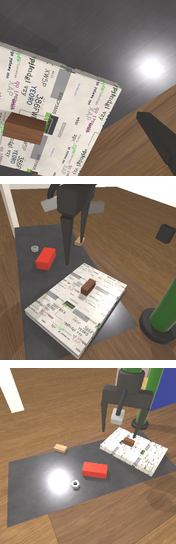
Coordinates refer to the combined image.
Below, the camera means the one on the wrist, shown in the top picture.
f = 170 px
Along the tool's pointing axis, how far past the tip is the block at pixel (24, 128)? No need to be exact.
Around 0.06 metres forward.
Check: the block at pixel (24, 128) lies to the left of the end effector? Write 1 for yes and 0 for no.
1
The block at pixel (24, 128): does the gripper go up or down in its camera picture to point straight at it?
The answer is down.
